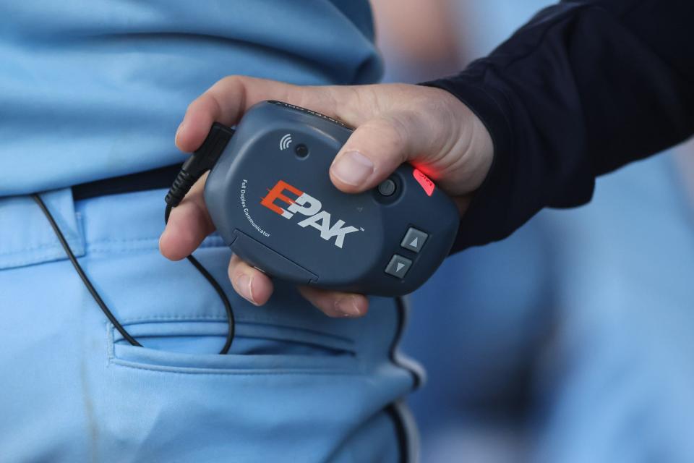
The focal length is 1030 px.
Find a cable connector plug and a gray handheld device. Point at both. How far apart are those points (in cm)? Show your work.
Cable connector plug: at (199, 163), depth ≈ 36.2 cm
Gray handheld device: at (320, 216), depth ≈ 35.8 cm
Offset in the image plane ≈ 4.7 cm
Depth offset = 36.2 − 35.8 = 0.4 cm
Distance = √(offset in the image plane² + depth offset²) = √(4.7² + 0.4²) = 4.7 cm
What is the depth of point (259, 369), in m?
0.380
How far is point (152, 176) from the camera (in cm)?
39.7
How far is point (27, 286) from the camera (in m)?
0.367
